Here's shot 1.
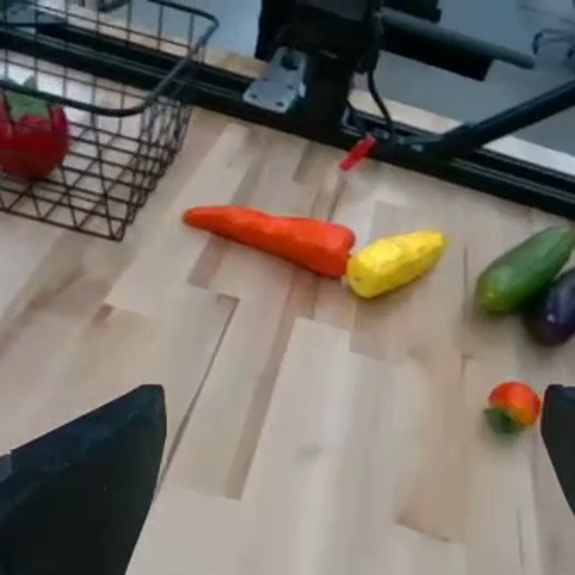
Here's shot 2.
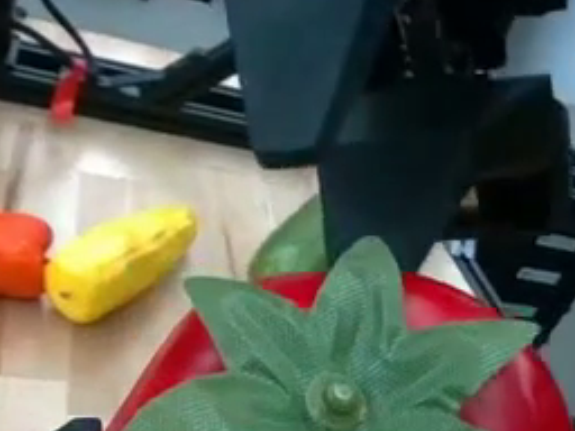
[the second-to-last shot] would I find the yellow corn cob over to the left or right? right
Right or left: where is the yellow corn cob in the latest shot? left
